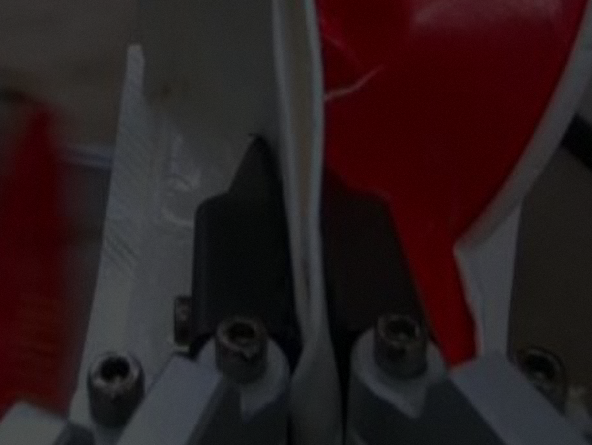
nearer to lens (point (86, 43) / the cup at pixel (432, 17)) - the cup at pixel (432, 17)
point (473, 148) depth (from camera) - 152 millimetres
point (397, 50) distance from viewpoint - 146 millimetres
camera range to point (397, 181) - 148 millimetres
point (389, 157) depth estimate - 149 millimetres
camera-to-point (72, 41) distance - 952 millimetres
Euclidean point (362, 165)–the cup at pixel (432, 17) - 30 millimetres
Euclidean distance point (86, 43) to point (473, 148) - 915 millimetres
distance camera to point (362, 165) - 148 millimetres
